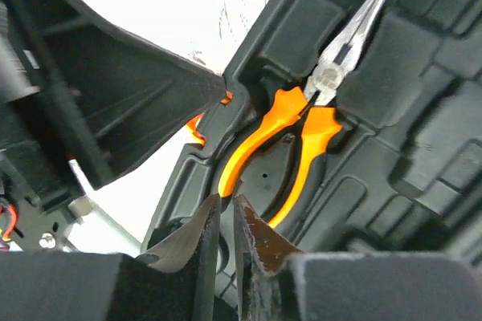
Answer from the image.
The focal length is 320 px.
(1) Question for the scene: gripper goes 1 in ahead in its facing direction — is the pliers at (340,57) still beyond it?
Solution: yep
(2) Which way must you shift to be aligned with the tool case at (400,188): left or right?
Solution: right
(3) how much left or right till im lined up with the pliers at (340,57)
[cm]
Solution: right 5.8 cm
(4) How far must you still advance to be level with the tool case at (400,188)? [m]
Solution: 0.013 m
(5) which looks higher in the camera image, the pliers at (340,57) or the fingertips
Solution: the pliers at (340,57)
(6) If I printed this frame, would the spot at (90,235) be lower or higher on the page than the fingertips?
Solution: lower
